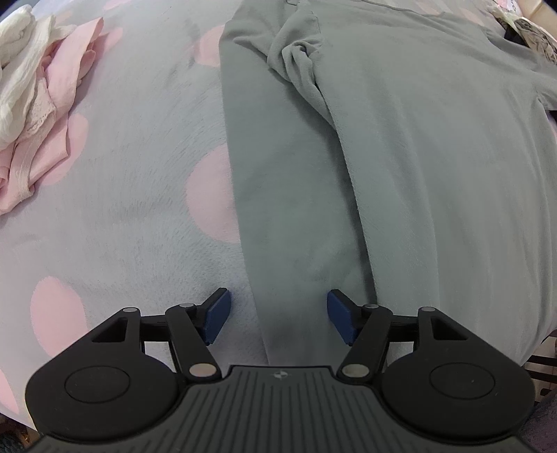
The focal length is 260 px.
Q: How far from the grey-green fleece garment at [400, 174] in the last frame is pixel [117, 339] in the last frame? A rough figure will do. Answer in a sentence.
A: Pixel [117, 339] in the last frame and the grey-green fleece garment at [400, 174] in the last frame are 19 centimetres apart.
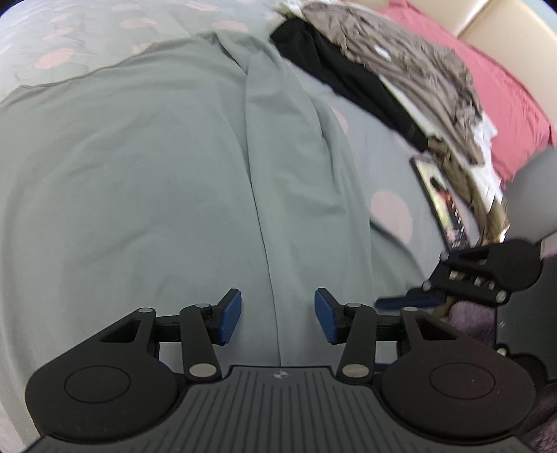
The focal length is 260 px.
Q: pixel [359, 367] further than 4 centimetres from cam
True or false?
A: True.
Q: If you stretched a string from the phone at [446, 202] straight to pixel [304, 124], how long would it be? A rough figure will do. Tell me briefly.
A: Straight-line distance, the phone at [446, 202] to pixel [304, 124]: 25 centimetres.
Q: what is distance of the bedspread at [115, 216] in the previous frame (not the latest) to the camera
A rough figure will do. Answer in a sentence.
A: Seen from the camera, the bedspread at [115, 216] in the previous frame (not the latest) lies at a depth of 16 centimetres.
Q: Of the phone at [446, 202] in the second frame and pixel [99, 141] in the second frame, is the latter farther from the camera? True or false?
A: False.
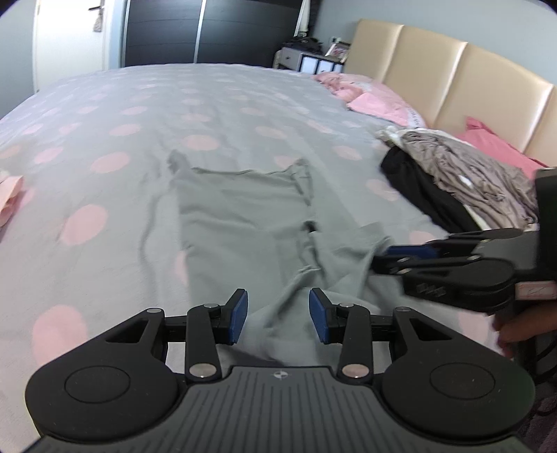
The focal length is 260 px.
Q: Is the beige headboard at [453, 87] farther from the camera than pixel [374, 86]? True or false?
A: False.
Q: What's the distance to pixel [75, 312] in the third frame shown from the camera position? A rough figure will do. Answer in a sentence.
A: Relative to the camera, pixel [75, 312] in the third frame shown sits at a depth of 19 centimetres.
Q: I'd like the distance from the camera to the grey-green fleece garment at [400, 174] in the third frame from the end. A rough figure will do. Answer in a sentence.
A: The camera sees the grey-green fleece garment at [400, 174] in the third frame from the end at a depth of 17 centimetres.
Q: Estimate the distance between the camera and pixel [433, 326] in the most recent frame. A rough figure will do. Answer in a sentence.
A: Judging by eye, pixel [433, 326] in the most recent frame is 8 centimetres from the camera.
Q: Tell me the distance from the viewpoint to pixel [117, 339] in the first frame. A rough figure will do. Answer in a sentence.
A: The depth of pixel [117, 339] in the first frame is 8 centimetres.
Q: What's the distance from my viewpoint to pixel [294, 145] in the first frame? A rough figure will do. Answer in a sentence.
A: The distance between the lens and pixel [294, 145] in the first frame is 18 centimetres.
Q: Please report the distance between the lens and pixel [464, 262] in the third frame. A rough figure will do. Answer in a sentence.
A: From the lens, pixel [464, 262] in the third frame is about 15 centimetres away.
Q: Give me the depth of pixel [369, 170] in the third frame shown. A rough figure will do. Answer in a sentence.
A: Pixel [369, 170] in the third frame shown has a depth from the camera of 53 centimetres.
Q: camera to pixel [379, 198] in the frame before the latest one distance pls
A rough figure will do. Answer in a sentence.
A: The distance from the camera to pixel [379, 198] in the frame before the latest one comes out to 28 centimetres.
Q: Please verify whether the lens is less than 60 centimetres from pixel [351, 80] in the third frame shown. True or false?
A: False.
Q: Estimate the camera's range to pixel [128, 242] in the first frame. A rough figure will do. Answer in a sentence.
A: The photo places pixel [128, 242] in the first frame at a depth of 16 centimetres.
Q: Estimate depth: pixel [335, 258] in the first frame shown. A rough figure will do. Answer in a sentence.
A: The range from the camera to pixel [335, 258] in the first frame shown is 16 centimetres.
